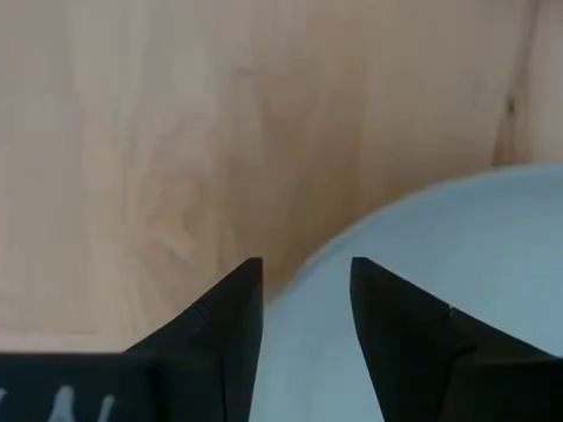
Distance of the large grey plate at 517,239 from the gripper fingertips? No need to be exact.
8 centimetres

